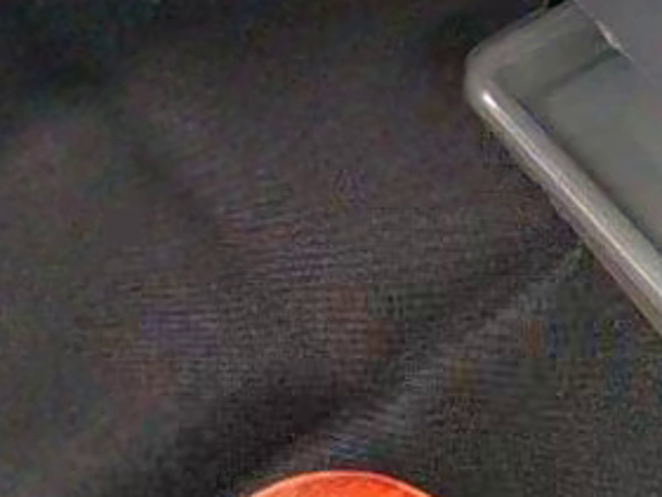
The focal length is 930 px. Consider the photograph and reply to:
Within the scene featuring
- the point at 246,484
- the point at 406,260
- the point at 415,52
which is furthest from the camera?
the point at 415,52

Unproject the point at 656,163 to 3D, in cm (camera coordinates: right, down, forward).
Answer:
(7.8, -2.0, 22.8)

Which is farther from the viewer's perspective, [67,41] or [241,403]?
[67,41]

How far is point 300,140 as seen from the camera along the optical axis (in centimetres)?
24.9

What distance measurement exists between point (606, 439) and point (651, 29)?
0.091 meters

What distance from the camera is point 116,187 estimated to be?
246mm

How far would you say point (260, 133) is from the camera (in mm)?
250

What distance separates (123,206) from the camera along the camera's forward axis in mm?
243

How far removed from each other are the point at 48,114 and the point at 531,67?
0.129 m

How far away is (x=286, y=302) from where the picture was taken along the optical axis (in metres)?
0.230

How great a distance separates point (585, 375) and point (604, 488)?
0.087 feet

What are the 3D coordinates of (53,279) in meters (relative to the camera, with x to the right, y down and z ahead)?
(-0.071, 0.008, 0.235)

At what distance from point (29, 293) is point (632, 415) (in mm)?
150

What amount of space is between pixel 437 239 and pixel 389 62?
2.12 inches

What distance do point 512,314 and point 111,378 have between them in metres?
0.099

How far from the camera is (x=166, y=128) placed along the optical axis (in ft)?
0.827

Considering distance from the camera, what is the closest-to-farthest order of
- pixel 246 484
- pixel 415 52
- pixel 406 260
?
pixel 246 484
pixel 406 260
pixel 415 52

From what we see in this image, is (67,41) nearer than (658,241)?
No

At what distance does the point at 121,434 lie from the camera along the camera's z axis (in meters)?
0.217

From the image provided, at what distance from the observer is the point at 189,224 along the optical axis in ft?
0.788

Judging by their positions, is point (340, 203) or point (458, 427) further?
point (340, 203)

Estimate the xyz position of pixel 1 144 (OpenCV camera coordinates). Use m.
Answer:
(-0.090, -0.028, 0.252)

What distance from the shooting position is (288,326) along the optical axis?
0.228 metres
